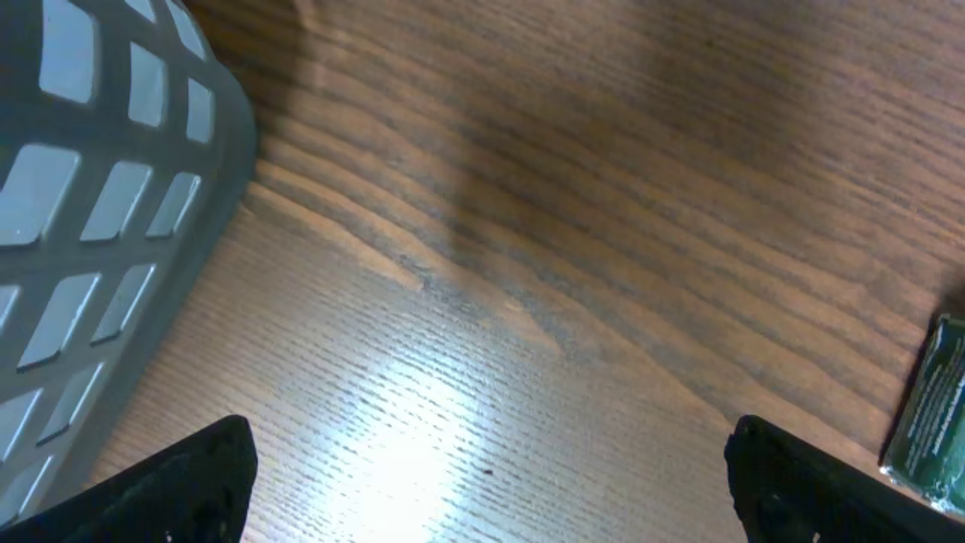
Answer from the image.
Could you work out the full three-part move from my fingertips to the dark green packet?
Answer:
The dark green packet is 155 millimetres right, 64 millimetres down and 55 millimetres forward.
Does the ray from the fingers go within 40 millimetres of the grey basket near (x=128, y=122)? Write 1 for yes and 0 for no.
Answer:
0
Measured only along the gripper's pointing direction, how far away from the fingertips is the grey basket?
Answer:
Looks like 52 millimetres.
